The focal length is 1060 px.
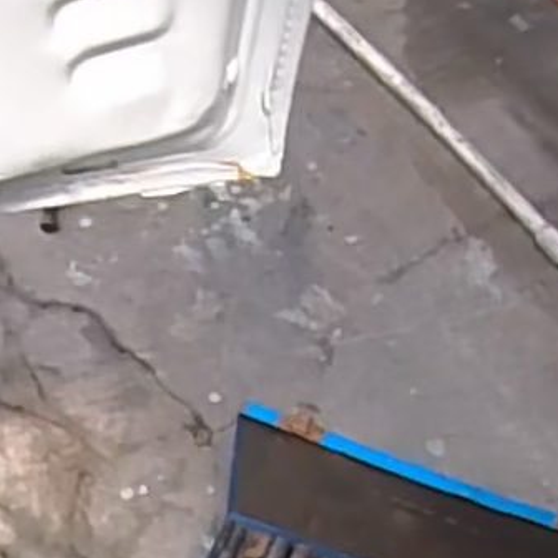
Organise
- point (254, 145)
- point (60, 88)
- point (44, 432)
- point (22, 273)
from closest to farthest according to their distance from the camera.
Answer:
1. point (60, 88)
2. point (254, 145)
3. point (44, 432)
4. point (22, 273)

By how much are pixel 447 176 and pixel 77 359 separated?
17.48 inches

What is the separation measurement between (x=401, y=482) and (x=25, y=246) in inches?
19.63

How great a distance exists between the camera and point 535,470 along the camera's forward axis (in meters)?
0.94

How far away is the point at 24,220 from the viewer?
1086 mm

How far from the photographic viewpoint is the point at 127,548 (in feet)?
2.87

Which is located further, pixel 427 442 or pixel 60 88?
pixel 427 442

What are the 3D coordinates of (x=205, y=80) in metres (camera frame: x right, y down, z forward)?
(-0.026, -0.069, 0.378)

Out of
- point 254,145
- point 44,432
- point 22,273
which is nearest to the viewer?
point 254,145

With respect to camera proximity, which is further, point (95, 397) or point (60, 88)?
point (95, 397)

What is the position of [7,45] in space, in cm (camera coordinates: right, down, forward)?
(-8.5, -7.2, 33.9)

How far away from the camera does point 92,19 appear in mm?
347

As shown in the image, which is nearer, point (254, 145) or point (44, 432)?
point (254, 145)

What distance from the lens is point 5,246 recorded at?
107.6 cm

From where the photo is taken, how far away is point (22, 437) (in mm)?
936

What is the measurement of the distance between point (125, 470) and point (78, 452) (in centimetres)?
4.5

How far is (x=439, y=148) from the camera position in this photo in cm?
117.0

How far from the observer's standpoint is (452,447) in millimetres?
955

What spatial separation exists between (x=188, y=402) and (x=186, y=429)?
29 millimetres

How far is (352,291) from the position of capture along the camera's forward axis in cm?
105.8

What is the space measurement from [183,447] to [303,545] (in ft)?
0.51

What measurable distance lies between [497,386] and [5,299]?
47.9 cm

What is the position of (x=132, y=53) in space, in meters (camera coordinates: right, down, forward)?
(-0.049, -0.075, 0.363)
